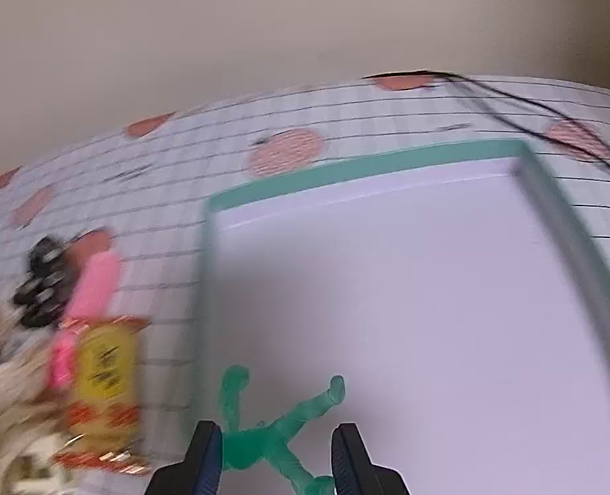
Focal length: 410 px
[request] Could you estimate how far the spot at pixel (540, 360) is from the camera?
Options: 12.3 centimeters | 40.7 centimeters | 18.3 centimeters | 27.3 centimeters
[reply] 18.3 centimeters
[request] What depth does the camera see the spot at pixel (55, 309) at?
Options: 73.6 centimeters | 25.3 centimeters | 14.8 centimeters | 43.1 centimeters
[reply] 25.3 centimeters
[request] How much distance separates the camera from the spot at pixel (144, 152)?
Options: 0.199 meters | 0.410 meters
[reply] 0.410 meters
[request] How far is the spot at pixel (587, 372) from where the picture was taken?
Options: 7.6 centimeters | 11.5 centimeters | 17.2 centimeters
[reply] 17.2 centimeters
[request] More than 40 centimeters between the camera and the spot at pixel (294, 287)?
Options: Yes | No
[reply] No
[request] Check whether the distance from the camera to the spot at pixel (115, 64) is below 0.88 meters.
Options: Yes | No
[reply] Yes
